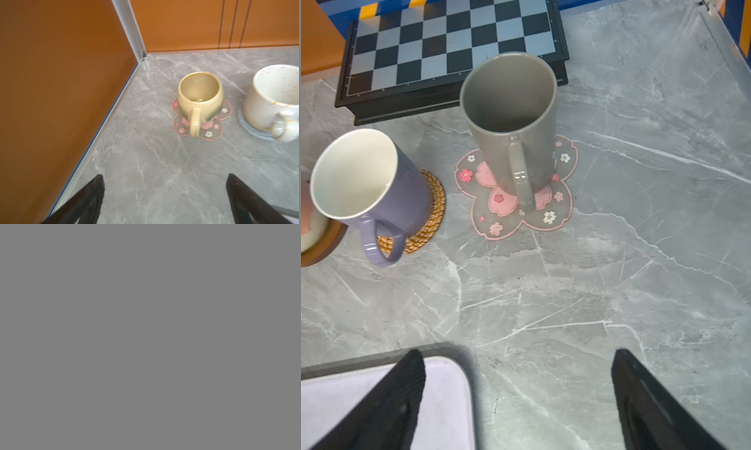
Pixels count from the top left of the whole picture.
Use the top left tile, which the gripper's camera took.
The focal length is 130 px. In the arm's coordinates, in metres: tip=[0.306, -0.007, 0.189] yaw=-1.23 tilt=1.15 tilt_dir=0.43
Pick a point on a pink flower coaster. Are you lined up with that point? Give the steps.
Pink flower coaster: at (207, 133)
Spot straight below the gripper: (183, 202)
Offset right in the image ≈ 0.070 m
Offset up in the image ≈ 0.122 m
Image right, in the arm's axes = (cos(yaw), sin(yaw)) = (cos(-1.23), sin(-1.23)) = (0.334, -0.942)
Image up, in the arm's axes = (-sin(yaw), cos(yaw)) = (0.942, 0.334)
Move = offset right * image right + offset up * image up = 0.070 * (0.334, -0.942) + 0.122 * (0.942, 0.334) = (0.138, -0.025) m
New position = tip + move = (0.306, -0.007) + (0.138, -0.025) = (0.444, -0.032) m
Distance to move = sqrt(0.138^2 + (-0.025)^2) = 0.140 m
Lined up (within 0.02 m)? 0.140 >= 0.02, so no
